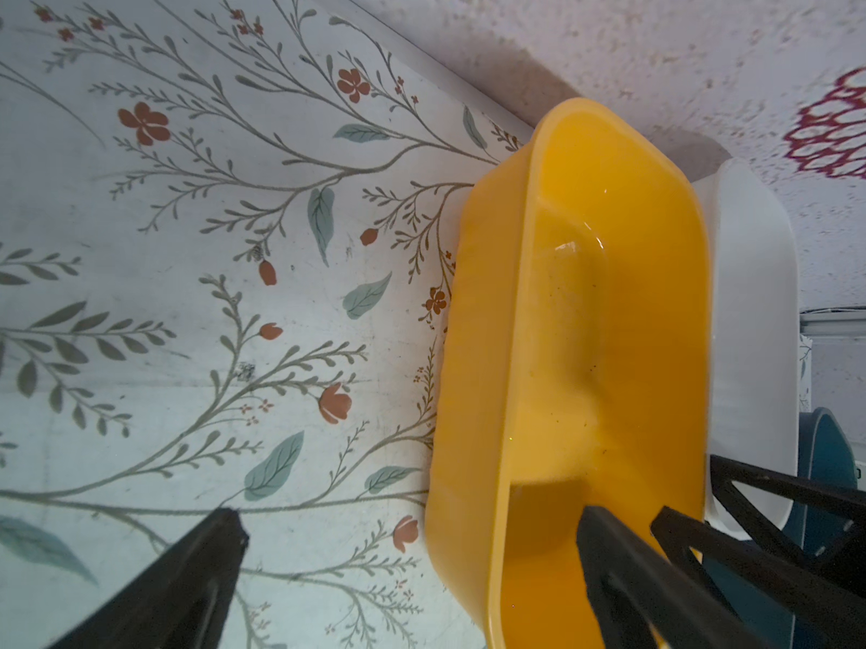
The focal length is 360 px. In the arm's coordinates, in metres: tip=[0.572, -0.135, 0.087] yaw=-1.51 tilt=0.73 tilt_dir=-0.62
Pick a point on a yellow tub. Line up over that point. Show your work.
Yellow tub: pixel (572, 337)
Going straight down, the gripper lands at: (331, 454)
Offset right in the image ≈ 0.158 m
Offset up in the image ≈ 0.052 m
Image right, in the arm's axes = (cos(yaw), sin(yaw)) = (cos(-1.51), sin(-1.51)) = (0.061, -0.998)
Image up, in the arm's axes = (-sin(yaw), cos(yaw)) = (0.998, 0.061)
Move = offset right · image right + offset up · image up = 0.158 · (0.061, -0.998) + 0.052 · (0.998, 0.061) = (0.062, -0.155) m
Goal = tip + move = (0.572, -0.135) + (0.062, -0.155) = (0.634, -0.290) m
Length of the move = √(0.062² + (-0.155)²) = 0.167 m
Lined up before the move (within 0.02 m)? 0.167 ≥ 0.02, so no
